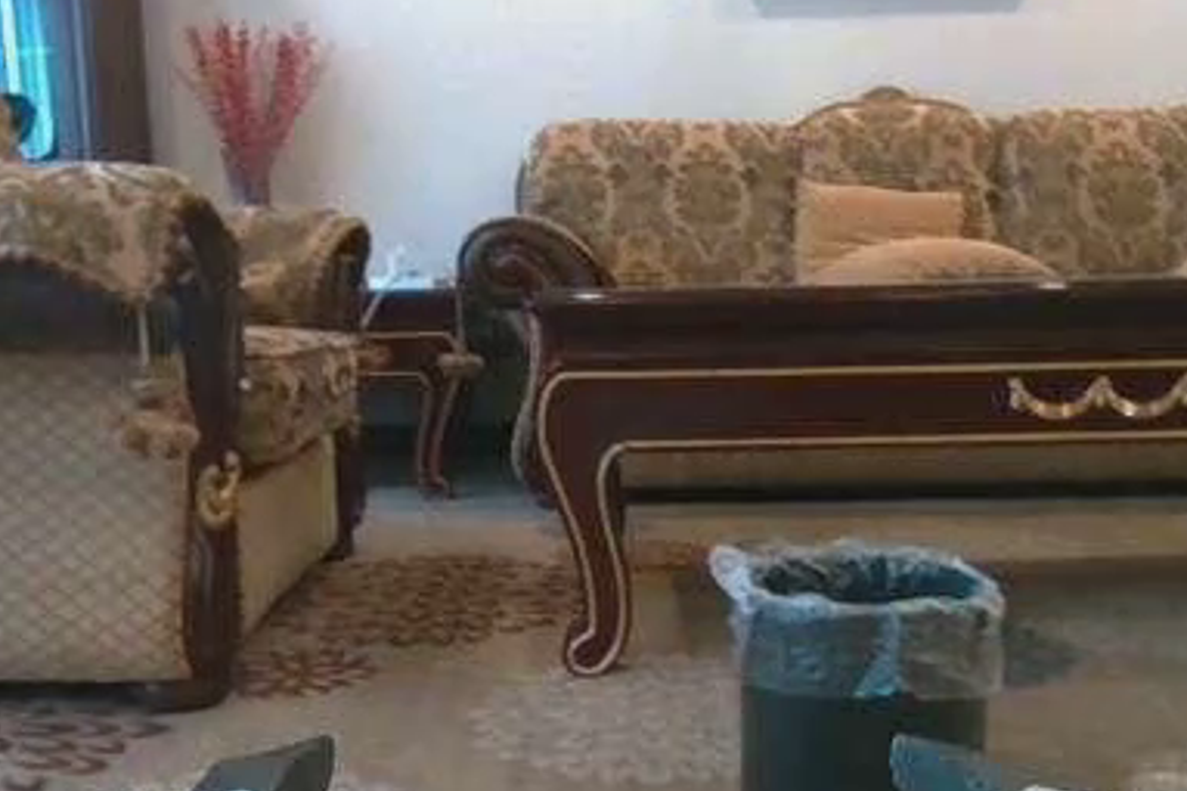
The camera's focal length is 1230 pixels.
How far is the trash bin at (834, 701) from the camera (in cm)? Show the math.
Real span ≈ 21.1 cm
Edges: (743, 706), (994, 693)
Span in pixels = √((994 − 743)² + (706 − 693)²) = 251 px
Distance = focal length × real span ÷ span in pixels = 1230 × 21.1 ÷ 251 = 103.4 cm
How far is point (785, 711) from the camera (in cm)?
104.2
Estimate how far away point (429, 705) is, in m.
1.563
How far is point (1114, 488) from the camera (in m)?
2.784
